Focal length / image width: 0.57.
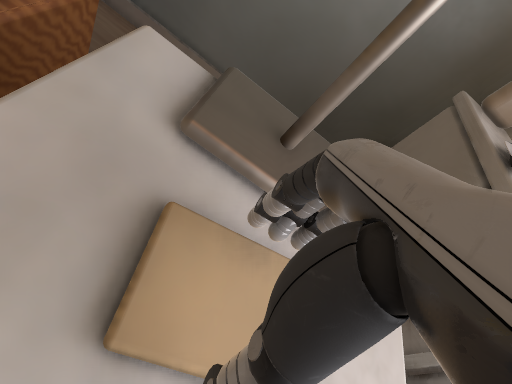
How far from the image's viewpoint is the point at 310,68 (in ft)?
4.36

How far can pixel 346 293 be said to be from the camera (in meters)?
0.10

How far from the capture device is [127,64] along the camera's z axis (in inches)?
14.48

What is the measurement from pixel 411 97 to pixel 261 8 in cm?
73.5

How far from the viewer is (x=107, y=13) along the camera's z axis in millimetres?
1331

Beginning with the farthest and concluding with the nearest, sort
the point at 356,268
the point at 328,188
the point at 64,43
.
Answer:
the point at 64,43 → the point at 328,188 → the point at 356,268

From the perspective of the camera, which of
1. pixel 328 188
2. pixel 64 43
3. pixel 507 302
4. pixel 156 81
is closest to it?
pixel 507 302

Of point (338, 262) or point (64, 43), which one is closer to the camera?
point (338, 262)

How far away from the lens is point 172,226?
268 mm

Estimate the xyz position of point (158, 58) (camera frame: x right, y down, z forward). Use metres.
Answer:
(-0.132, -0.181, 0.407)

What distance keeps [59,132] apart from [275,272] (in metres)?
0.24

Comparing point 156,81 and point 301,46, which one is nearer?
point 156,81

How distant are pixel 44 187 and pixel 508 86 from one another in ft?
3.55

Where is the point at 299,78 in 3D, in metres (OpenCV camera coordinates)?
(0.198, -0.517, 1.371)

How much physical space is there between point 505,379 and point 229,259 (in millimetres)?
236

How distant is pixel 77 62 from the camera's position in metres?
0.33

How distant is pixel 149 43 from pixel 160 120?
0.459 feet

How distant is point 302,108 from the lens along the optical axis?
146.4 centimetres

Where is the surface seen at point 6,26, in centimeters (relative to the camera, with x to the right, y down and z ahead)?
(-56.6, -37.5, 68.2)

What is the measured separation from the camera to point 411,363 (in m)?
0.62

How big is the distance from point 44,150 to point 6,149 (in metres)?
0.03

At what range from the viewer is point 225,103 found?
396 millimetres

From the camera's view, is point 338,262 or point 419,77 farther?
point 419,77
